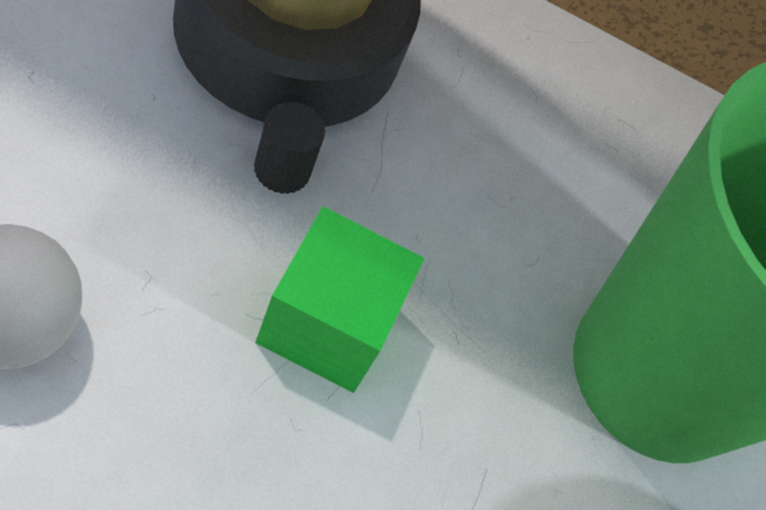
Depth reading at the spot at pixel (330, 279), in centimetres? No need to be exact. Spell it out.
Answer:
Thirty centimetres.
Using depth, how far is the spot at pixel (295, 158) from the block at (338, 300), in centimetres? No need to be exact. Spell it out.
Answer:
Six centimetres.
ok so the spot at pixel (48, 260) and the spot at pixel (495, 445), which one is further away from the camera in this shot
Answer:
The spot at pixel (495, 445).
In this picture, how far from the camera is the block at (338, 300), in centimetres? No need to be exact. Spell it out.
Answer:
Twenty-nine centimetres.
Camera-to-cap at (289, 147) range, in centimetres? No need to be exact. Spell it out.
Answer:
Thirty-three centimetres.
